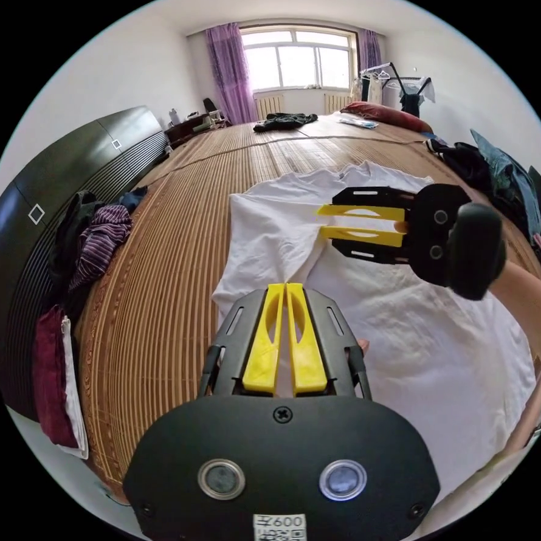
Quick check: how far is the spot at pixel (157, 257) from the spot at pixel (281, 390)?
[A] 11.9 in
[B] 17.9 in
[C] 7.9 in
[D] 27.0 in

D

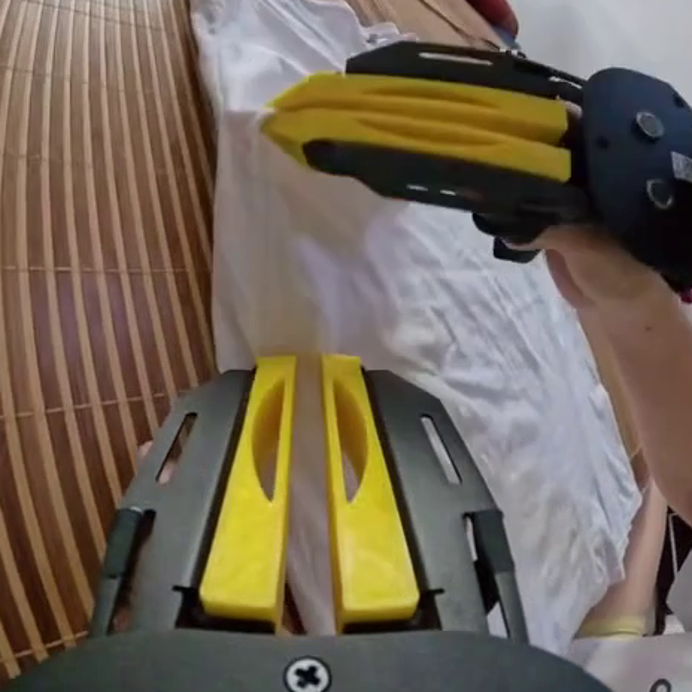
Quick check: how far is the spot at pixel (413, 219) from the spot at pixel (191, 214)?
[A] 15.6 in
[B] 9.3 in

A

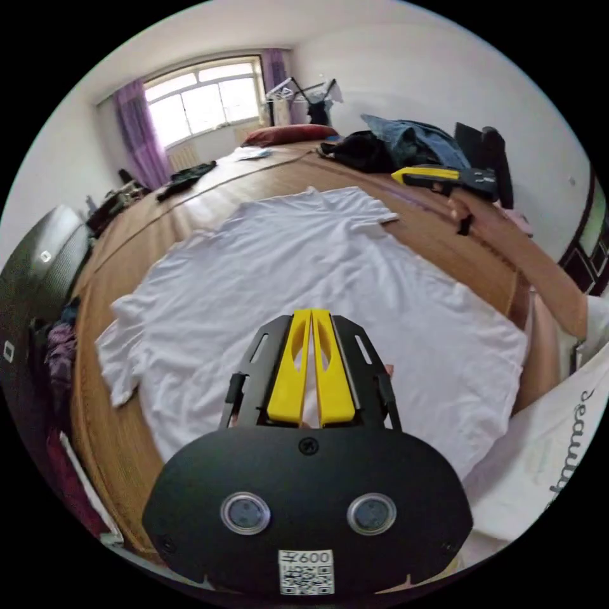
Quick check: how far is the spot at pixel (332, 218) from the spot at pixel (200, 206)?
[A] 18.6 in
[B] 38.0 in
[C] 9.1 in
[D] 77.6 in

B

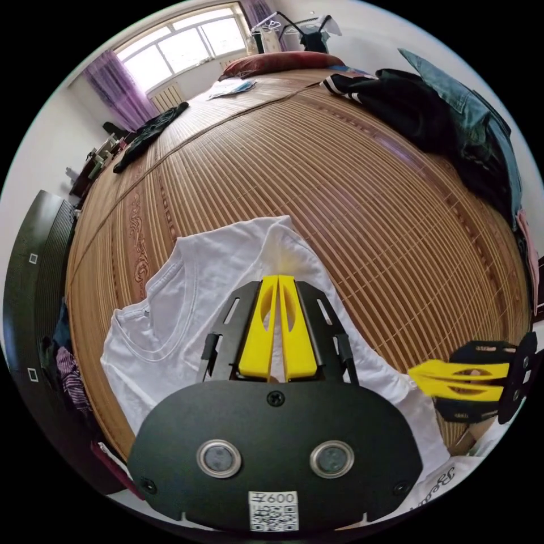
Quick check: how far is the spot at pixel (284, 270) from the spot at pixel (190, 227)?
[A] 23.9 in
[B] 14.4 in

B

